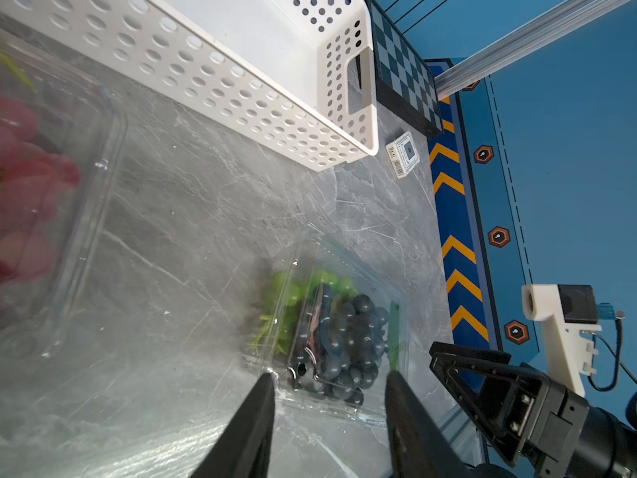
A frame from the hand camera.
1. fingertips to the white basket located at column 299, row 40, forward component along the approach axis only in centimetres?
36.8
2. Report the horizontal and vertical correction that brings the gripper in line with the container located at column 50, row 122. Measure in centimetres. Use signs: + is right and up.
(-17.2, 7.2)
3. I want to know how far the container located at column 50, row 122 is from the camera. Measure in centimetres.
16.3
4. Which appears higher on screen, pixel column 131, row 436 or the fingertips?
the fingertips
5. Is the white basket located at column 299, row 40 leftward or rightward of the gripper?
left
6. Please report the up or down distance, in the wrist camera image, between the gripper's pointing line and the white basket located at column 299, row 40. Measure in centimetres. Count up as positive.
14.4
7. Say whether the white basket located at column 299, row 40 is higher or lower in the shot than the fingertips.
higher
